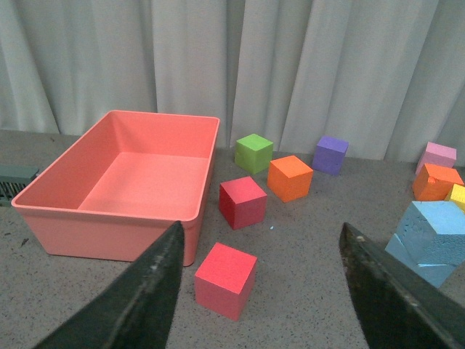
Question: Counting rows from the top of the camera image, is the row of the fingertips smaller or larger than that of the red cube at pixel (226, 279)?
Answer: The row number is smaller for the fingertips.

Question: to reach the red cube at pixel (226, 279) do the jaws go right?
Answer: No

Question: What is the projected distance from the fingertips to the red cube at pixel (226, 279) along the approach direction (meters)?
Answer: Looks like 0.156 m.

